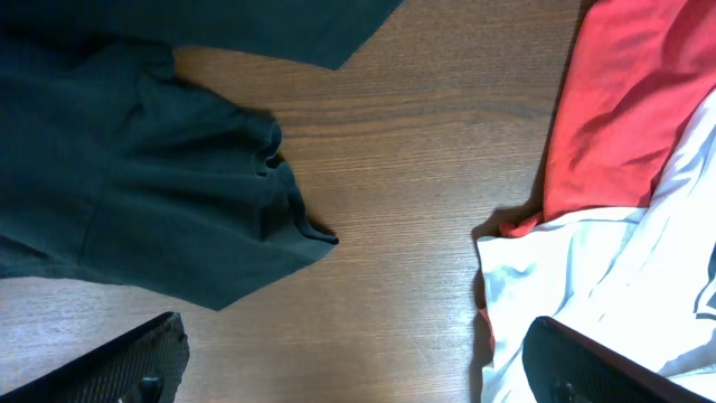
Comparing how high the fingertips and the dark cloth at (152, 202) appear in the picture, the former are lower.
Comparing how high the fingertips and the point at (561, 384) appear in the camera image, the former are higher.
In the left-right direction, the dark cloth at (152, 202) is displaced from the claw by 17 centimetres left.
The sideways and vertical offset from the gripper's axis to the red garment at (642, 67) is 20 centimetres right and 5 centimetres up.
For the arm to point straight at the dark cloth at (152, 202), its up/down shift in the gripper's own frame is 6 centimetres down.
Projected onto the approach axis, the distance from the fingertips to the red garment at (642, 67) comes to 20 centimetres.
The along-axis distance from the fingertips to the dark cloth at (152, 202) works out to 20 centimetres.
